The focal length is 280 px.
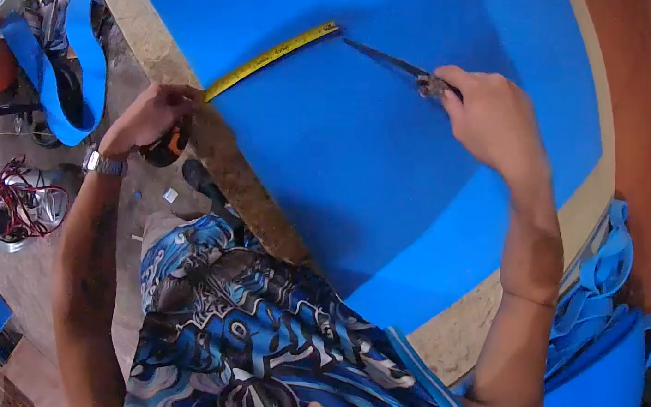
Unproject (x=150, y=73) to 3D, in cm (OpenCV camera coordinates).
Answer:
(-24.6, -18.8, 31.5)

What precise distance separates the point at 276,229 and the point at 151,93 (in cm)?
26.5

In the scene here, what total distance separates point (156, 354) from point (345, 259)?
1.052ft

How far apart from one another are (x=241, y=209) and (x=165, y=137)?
0.166 meters

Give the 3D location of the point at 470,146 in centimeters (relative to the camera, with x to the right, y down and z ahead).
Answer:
(12.8, -5.1, 22.3)

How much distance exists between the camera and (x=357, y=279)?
46.8cm

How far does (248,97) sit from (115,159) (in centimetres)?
18.7

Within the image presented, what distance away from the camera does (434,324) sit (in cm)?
60.8

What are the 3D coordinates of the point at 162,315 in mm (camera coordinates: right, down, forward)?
(-197, 136, 283)

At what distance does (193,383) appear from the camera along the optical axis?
0.582 feet

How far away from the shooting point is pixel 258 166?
1.259 ft

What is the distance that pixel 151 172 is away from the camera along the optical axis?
1.131 meters

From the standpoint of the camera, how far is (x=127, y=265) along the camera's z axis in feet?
4.034

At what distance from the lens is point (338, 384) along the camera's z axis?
194 millimetres

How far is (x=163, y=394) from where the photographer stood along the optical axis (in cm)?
15.6

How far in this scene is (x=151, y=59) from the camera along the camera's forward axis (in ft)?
1.033
